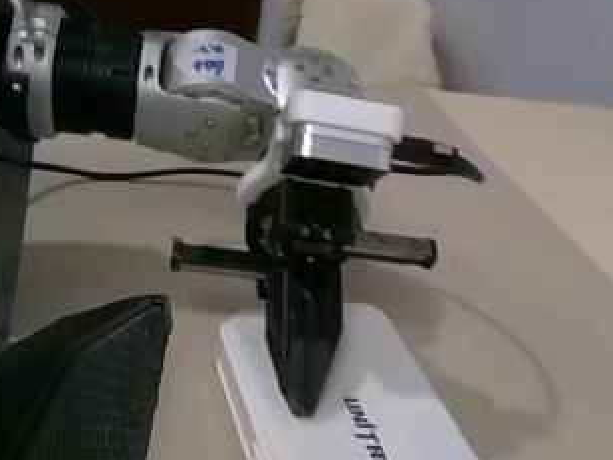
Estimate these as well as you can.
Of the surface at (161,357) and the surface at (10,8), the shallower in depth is the surface at (161,357).
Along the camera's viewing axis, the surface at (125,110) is 41 centimeters out.
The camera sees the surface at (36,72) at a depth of 39 centimeters.
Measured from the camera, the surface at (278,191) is 36 centimeters away.
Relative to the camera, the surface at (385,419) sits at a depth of 36 centimeters.
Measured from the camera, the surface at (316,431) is 35 centimeters away.
